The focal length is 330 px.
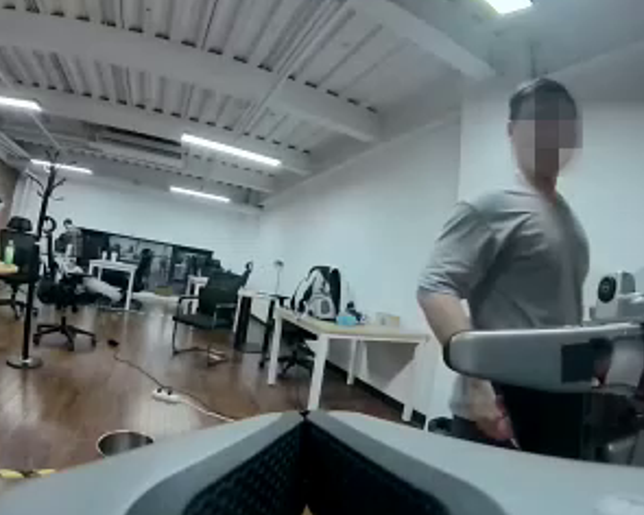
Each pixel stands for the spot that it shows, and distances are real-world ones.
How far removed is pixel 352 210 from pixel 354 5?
2448 millimetres

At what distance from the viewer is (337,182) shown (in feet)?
14.128

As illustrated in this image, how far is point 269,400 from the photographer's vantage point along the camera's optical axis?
2.654m

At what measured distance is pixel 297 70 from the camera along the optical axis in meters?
2.947

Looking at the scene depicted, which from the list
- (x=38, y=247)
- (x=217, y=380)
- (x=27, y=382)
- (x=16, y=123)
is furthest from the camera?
(x=16, y=123)

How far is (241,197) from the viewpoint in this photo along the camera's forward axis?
6177 mm

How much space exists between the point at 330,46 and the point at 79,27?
2.270 meters

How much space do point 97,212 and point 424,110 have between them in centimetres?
552.3

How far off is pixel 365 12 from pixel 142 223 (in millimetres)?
5314

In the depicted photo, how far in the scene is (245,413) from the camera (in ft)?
7.503

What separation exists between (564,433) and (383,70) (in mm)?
3207

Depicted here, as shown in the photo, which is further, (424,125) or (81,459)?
(424,125)

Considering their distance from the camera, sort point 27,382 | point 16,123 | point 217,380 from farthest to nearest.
point 16,123 > point 217,380 > point 27,382

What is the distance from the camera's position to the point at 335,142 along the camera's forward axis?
4470 mm

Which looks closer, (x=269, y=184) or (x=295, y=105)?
(x=295, y=105)

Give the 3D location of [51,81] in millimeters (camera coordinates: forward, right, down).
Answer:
(3140, -3453, -2282)

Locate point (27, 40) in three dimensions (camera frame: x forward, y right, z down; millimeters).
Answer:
(1918, -2557, -1927)

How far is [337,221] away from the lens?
4.195 m

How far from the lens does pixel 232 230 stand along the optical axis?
20.365ft

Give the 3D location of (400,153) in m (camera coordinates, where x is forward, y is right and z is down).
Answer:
(3.213, 0.800, -1.044)

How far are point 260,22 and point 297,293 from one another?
225.7 cm

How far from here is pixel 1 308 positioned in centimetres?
311.3

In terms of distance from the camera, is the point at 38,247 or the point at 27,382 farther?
the point at 38,247
